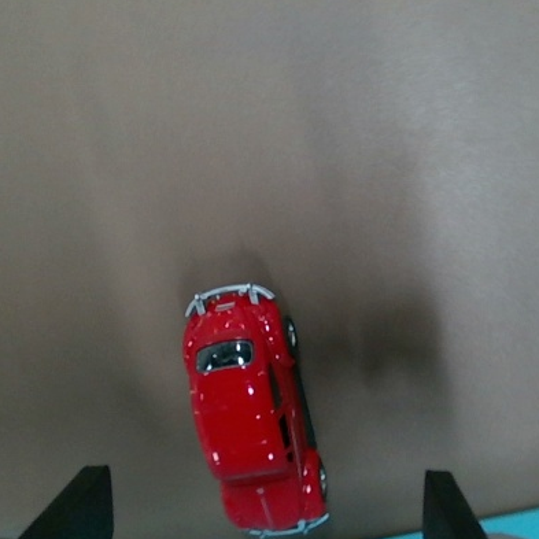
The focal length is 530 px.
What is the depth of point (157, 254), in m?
0.240
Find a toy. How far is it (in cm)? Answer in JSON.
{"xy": [254, 425], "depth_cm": 19.9}
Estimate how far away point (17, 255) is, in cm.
24.9
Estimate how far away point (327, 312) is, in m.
0.235
